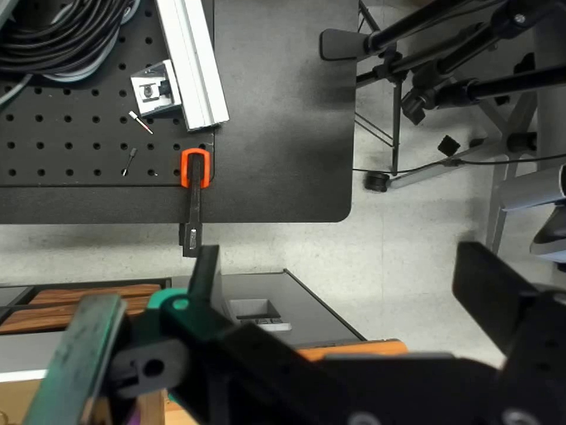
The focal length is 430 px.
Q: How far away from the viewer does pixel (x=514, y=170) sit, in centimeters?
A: It's about 142.2 cm away.
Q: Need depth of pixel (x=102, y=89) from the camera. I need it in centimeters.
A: Close to 52.0 cm.
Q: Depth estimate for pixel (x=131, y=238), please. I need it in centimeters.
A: Roughly 119.4 cm from the viewpoint.
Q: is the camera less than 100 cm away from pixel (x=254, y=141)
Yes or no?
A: yes
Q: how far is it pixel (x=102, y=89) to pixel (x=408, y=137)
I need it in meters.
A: It comes to 1.096 m.
